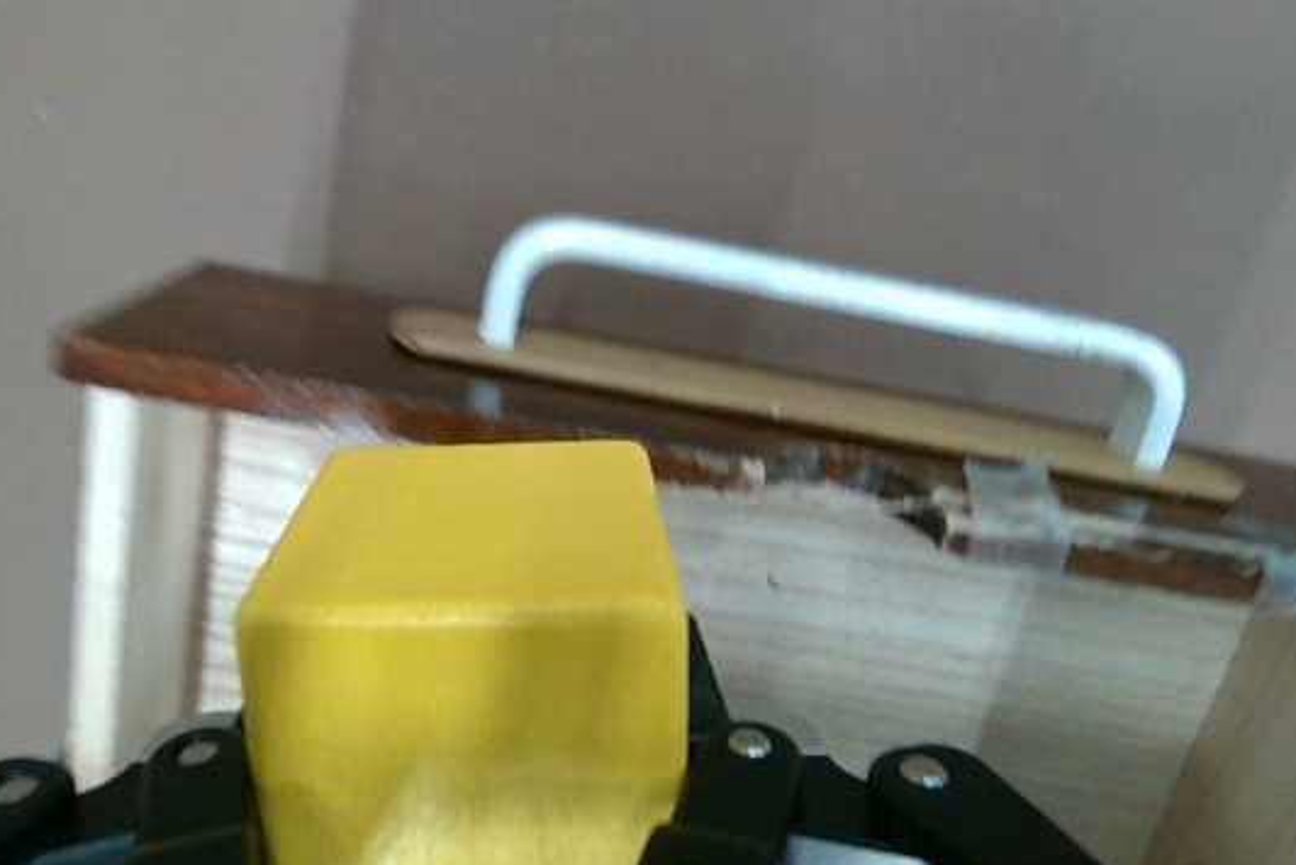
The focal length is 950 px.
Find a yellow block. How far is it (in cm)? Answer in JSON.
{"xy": [464, 624], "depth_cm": 10.2}
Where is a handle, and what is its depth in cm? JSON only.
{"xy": [1146, 430], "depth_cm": 22.1}
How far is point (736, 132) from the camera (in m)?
0.344
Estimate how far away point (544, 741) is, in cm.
10.5
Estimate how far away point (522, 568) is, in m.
0.110
